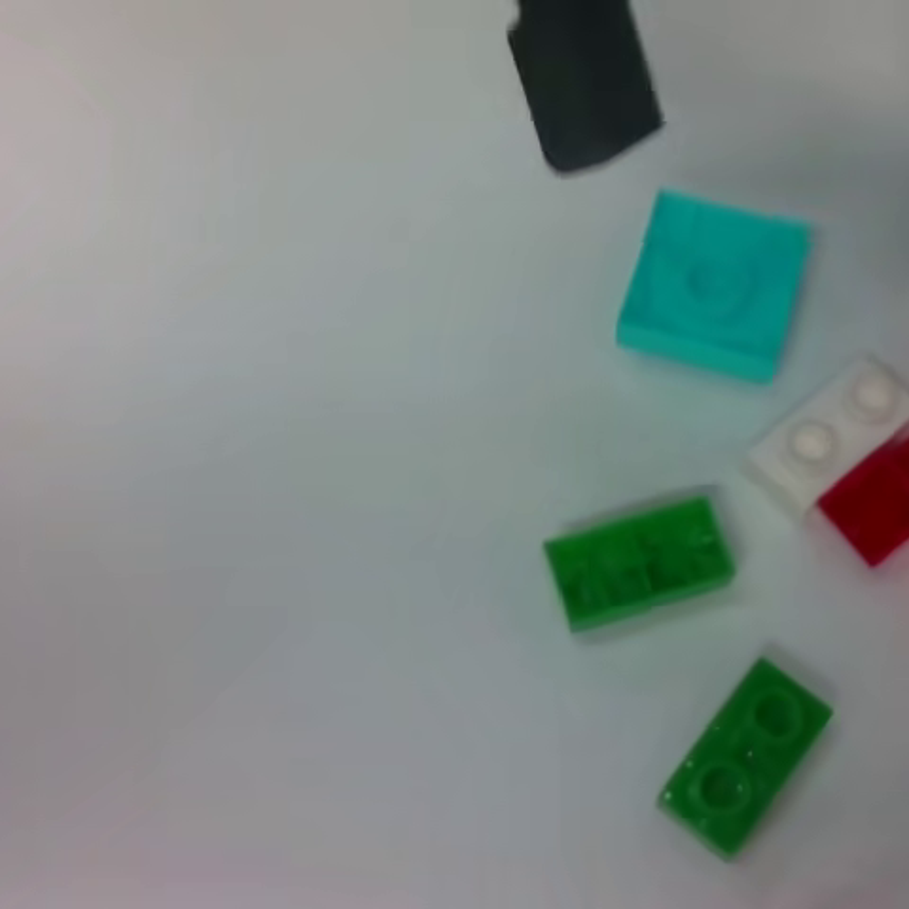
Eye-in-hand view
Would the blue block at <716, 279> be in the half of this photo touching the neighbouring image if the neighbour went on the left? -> no
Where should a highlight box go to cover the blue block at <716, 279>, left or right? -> right
